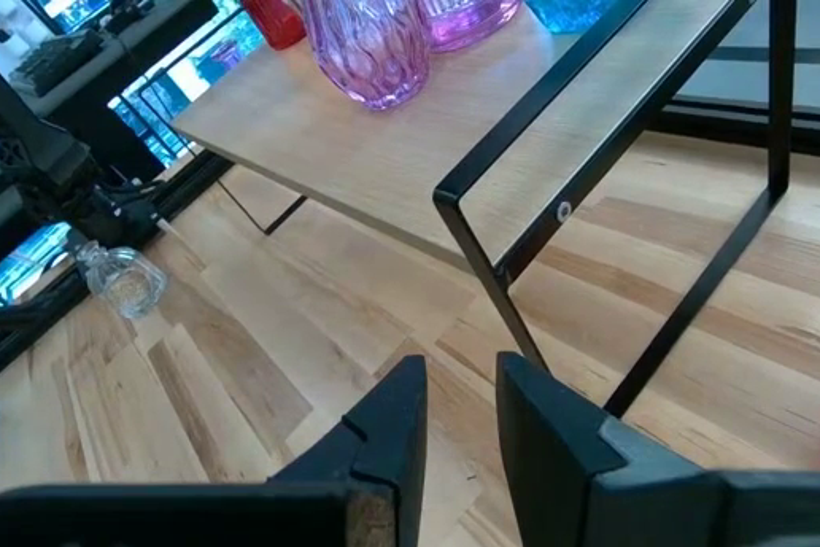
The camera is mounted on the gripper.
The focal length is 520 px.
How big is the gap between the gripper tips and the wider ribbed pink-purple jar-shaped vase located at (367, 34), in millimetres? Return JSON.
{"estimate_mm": 191}
